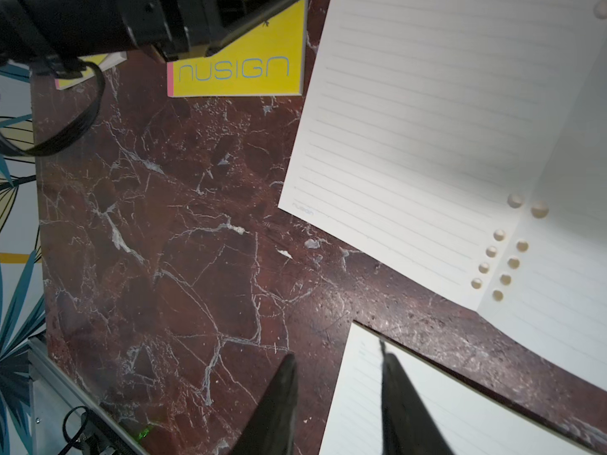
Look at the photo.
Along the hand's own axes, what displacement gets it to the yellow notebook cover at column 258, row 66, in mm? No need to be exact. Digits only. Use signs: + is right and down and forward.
[-63, -81, 176]
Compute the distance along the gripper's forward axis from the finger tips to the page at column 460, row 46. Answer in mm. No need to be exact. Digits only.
112
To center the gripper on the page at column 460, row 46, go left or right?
right
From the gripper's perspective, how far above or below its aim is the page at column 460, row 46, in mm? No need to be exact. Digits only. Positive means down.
-92
